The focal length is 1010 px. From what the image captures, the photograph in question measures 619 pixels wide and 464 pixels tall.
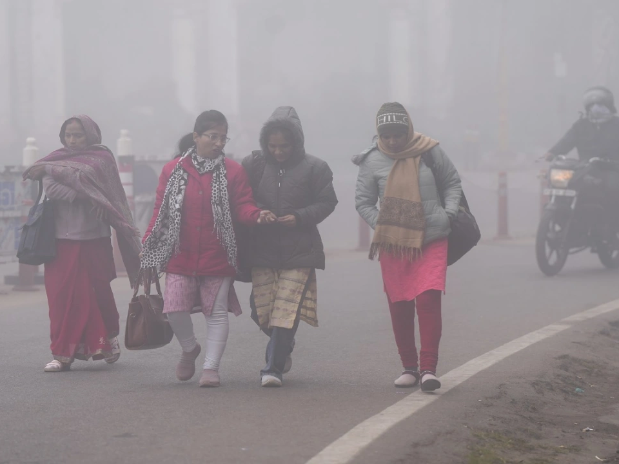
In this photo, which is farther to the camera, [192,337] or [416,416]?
[192,337]

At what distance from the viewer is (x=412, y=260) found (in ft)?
18.3

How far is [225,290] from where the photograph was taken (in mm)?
5747

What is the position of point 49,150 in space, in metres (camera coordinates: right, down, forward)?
(-6.45, -2.03, 24.97)

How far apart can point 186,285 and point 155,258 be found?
0.77ft

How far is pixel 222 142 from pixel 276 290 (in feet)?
2.95

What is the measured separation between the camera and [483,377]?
19.7 feet

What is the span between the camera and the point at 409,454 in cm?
419

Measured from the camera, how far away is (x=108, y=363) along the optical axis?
6.63 metres

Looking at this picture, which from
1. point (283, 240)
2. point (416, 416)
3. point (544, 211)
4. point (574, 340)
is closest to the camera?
point (416, 416)

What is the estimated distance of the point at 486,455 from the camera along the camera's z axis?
4345mm

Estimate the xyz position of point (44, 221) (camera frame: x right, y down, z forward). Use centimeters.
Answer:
(-167, -7, 631)

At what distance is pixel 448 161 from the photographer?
5.77 m

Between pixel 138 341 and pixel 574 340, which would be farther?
pixel 574 340

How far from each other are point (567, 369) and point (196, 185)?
275cm

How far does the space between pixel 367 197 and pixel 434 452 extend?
73.8 inches

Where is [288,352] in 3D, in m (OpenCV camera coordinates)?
(-0.12, 0.70, 5.82)

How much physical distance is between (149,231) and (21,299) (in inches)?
209

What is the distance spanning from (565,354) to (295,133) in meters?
2.66

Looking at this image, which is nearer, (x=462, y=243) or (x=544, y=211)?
(x=462, y=243)

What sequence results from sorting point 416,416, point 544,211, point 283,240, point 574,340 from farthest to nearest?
point 544,211, point 574,340, point 283,240, point 416,416

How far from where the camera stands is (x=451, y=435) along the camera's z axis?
14.9 feet

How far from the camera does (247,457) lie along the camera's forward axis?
4084mm
